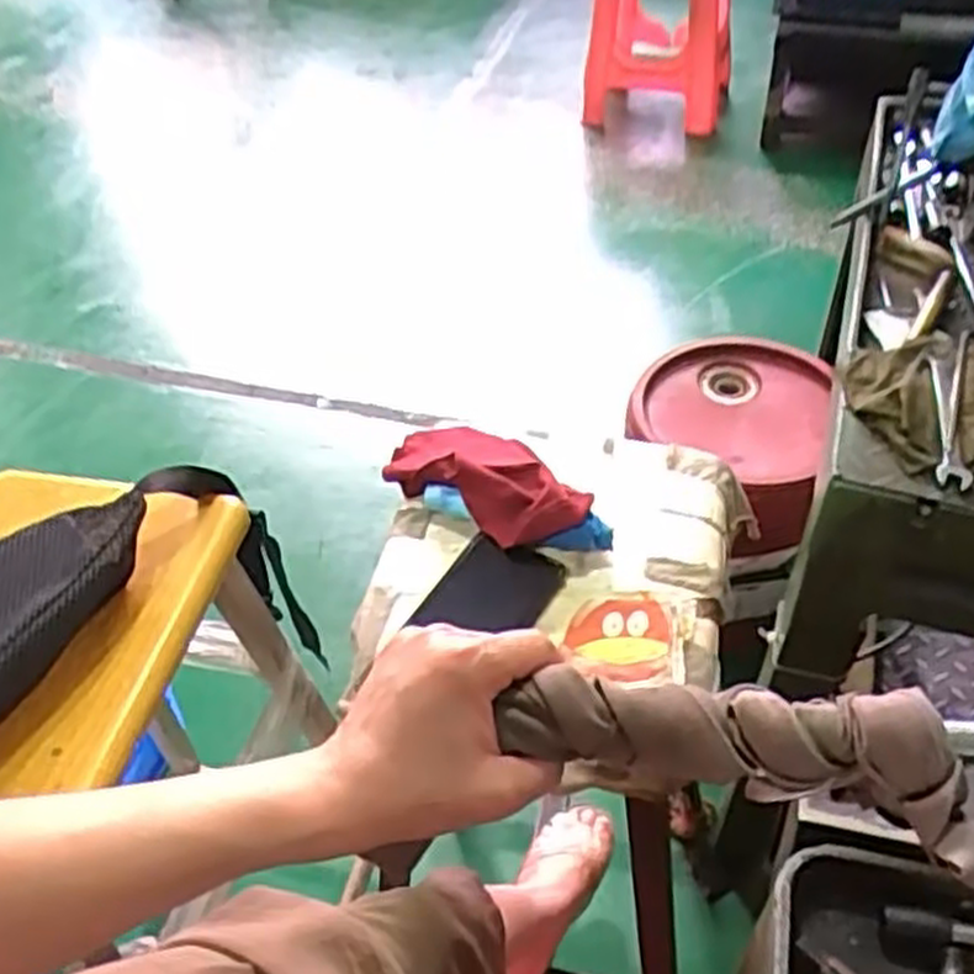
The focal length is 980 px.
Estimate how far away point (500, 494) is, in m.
0.727
